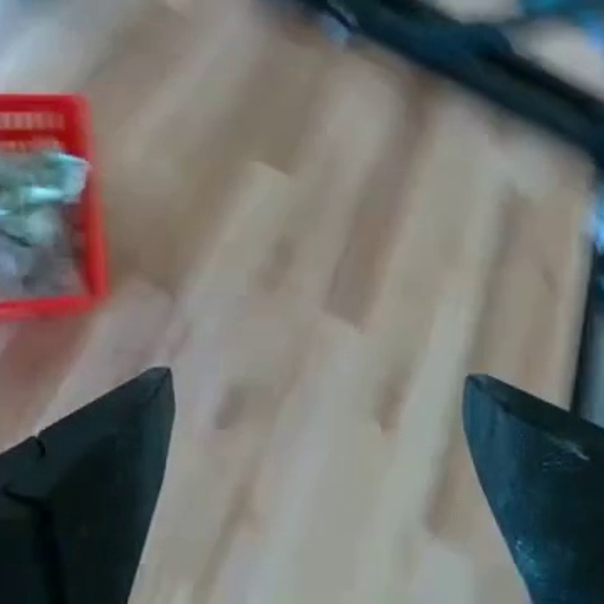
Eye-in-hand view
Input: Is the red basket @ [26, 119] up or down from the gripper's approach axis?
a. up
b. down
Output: a.
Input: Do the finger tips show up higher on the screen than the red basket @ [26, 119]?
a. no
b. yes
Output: a.
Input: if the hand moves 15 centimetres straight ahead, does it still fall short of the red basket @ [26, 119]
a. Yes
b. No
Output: a.
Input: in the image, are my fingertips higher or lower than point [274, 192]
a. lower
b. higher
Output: a.
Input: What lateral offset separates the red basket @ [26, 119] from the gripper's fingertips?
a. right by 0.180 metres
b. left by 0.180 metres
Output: b.
